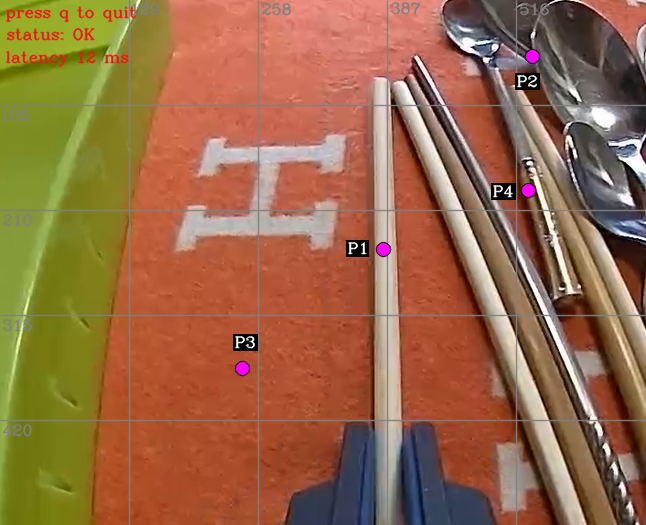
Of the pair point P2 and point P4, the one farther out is point P2.
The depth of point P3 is 14.0 cm.
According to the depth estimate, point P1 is 15.3 cm from the camera.
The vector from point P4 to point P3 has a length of 9.6 cm.
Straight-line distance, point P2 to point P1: 9.8 cm.
